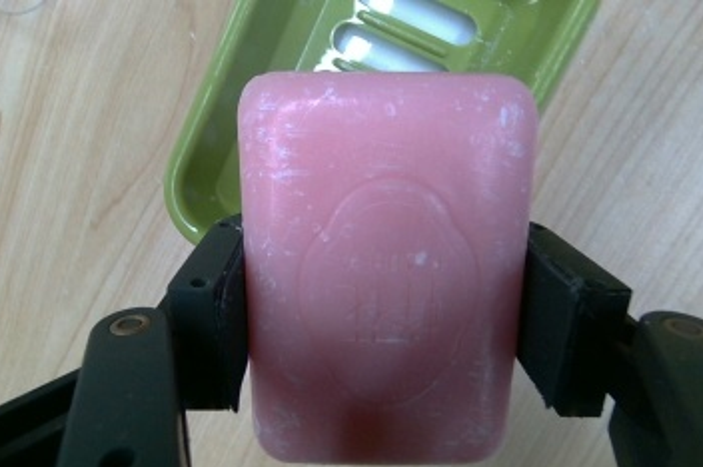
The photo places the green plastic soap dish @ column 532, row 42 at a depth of 12.2 cm.
